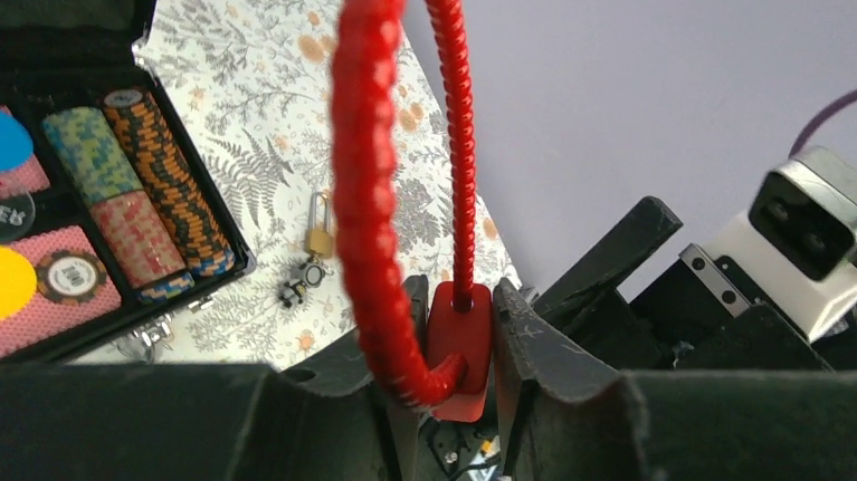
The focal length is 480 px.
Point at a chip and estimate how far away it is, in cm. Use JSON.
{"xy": [69, 269], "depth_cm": 33.2}
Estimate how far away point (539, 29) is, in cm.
76.7
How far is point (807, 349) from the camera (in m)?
0.19
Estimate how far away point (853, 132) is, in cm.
62.8
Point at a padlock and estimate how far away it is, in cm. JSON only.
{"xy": [319, 241], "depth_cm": 53.6}
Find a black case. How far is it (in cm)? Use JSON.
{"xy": [73, 7], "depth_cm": 35.2}
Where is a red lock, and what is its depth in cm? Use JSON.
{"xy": [457, 328], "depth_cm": 11.9}
